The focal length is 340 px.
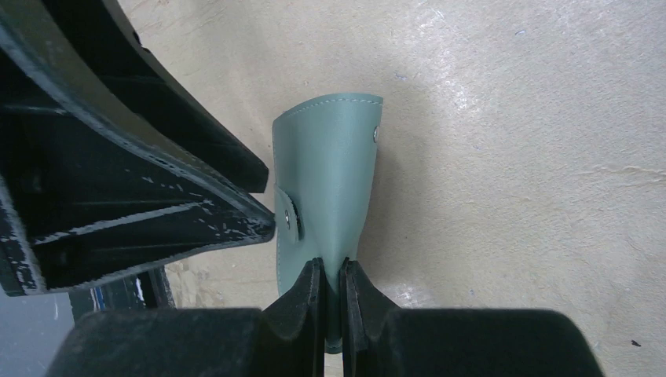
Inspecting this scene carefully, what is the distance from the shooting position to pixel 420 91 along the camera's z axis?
0.590 ft

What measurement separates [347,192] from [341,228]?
1.5cm

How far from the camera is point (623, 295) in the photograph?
0.459 ft

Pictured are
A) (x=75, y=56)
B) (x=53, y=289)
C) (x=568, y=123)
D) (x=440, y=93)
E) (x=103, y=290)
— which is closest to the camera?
(x=75, y=56)

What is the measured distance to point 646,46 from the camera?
0.446 ft

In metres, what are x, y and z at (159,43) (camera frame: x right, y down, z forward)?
(-0.150, -0.125, 0.283)

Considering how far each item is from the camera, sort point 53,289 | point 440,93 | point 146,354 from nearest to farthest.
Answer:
point 146,354 → point 53,289 → point 440,93

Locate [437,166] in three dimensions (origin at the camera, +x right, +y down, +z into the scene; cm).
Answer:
(5.1, -1.3, 17.6)

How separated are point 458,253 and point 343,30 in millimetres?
142

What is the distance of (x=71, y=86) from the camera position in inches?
3.15

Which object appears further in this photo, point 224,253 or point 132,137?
point 224,253

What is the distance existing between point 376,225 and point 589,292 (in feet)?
0.33

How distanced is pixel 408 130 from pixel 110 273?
14.7 cm

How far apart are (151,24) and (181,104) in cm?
20.5

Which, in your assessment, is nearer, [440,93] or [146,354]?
[146,354]

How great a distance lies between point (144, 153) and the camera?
100 millimetres

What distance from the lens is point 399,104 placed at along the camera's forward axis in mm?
185

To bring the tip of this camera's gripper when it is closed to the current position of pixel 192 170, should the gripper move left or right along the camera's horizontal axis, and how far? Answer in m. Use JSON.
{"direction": "left", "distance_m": 0.046}

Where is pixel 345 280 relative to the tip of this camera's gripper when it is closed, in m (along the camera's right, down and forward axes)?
(0.005, -0.007, -0.035)

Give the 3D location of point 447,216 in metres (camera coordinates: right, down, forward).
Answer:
(0.055, 0.012, 0.174)

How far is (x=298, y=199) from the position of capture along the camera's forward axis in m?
0.15

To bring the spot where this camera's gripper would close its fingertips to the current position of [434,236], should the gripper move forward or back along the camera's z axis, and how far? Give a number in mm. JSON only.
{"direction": "forward", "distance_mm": 31}

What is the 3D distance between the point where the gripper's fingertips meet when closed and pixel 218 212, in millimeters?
55

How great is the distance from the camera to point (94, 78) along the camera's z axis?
0.09m

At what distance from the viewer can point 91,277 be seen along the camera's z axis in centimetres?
11.4

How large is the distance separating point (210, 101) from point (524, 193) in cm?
21.8
